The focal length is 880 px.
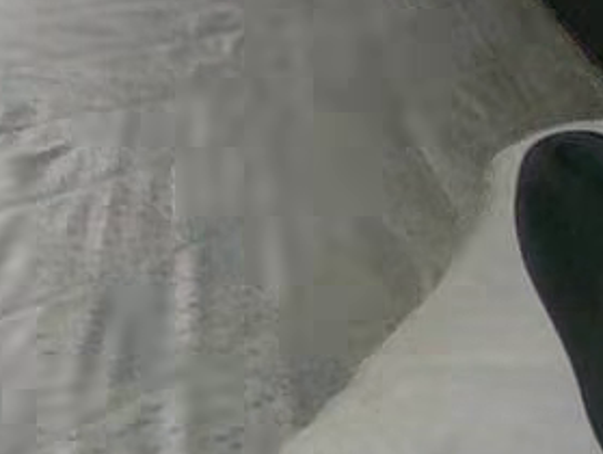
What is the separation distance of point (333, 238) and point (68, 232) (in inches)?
8.79

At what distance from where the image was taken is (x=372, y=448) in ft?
1.547

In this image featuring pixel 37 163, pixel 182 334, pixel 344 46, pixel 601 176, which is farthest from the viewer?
pixel 344 46

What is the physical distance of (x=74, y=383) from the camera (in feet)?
1.776

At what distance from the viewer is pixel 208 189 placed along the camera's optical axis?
748 millimetres

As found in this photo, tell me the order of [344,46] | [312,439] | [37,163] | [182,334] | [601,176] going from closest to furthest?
[601,176]
[312,439]
[182,334]
[37,163]
[344,46]

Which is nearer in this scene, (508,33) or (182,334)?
(182,334)

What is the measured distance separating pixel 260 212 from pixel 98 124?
16.8 cm

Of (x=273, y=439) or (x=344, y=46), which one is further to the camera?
(x=344, y=46)

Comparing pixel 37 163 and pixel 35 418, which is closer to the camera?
pixel 35 418

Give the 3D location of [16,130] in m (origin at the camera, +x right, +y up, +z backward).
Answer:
(-0.241, 0.080, -0.725)

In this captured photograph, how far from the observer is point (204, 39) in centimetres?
96.9

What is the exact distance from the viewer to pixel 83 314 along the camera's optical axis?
1.928 ft

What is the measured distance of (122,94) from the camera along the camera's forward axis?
827 millimetres

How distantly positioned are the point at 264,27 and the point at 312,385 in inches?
21.83

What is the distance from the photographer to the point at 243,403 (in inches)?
22.72

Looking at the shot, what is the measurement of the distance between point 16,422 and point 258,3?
72.1 cm

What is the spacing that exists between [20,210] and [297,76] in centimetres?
40.7

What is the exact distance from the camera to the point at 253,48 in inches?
39.02

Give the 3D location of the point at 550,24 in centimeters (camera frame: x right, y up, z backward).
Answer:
(36.0, 29.7, -131.7)

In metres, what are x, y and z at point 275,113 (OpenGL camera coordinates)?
(-0.026, 0.114, -0.886)

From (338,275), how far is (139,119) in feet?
0.776

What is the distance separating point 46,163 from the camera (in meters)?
0.703
